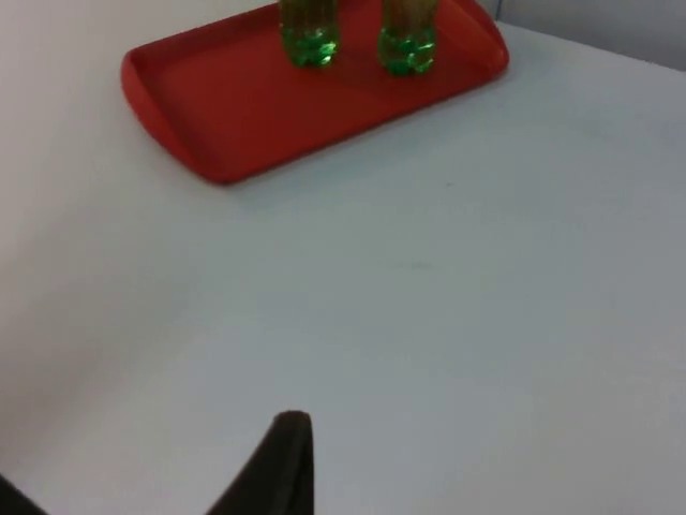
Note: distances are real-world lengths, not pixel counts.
Operator: distance the spot at pixel [287, 282] and the spot at pixel [199, 47]
Robot: roughly 37 centimetres
Operator: Distance from the spot at pixel [75, 108] to the spot at pixel [127, 67]?
Robot: roughly 7 centimetres
Operator: need distance the spot at pixel [243, 308] to the spot at pixel [619, 442]
Robot: roughly 27 centimetres
Operator: Ranking the spot at pixel [39, 211] and the spot at pixel [619, 442] by distance from the camera, which comes out farther?
Robot: the spot at pixel [39, 211]
